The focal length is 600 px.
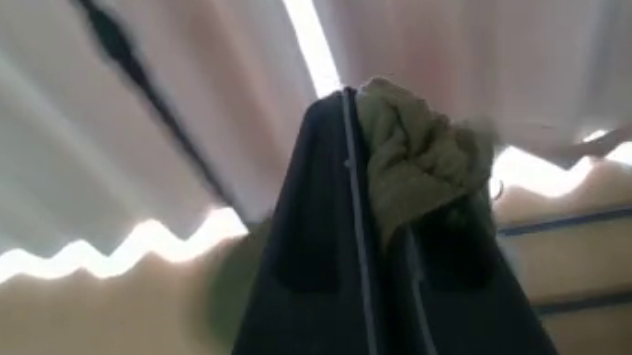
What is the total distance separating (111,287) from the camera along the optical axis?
1404 millimetres

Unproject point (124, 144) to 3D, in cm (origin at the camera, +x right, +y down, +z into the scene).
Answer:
(-33.9, -6.0, 105.5)

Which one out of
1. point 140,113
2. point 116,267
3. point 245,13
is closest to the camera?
point 245,13

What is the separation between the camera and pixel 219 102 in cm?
100.4

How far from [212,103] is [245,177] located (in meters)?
0.225

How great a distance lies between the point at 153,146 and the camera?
3.590 ft

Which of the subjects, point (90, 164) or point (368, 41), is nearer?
point (368, 41)

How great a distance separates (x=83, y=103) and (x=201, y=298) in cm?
55.4

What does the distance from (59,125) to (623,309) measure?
1038mm

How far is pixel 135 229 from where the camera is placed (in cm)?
140.1

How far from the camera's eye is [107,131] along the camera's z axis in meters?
1.009

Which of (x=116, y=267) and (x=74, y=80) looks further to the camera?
(x=116, y=267)

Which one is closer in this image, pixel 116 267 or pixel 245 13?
pixel 245 13

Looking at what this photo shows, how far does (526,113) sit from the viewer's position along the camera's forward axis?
109.4cm

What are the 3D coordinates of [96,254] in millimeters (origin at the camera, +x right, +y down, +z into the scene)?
(-511, 177, 1405)

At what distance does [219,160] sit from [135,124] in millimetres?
164

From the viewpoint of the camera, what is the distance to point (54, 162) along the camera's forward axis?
1135 mm

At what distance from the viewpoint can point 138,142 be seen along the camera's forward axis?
1.072 m

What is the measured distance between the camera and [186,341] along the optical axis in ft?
4.256

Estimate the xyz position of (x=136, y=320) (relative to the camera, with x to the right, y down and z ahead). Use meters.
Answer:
(-0.398, 0.315, 1.351)

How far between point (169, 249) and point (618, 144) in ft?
3.259

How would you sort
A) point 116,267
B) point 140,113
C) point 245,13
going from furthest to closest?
point 116,267 > point 140,113 > point 245,13

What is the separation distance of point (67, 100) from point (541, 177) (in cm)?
93.2
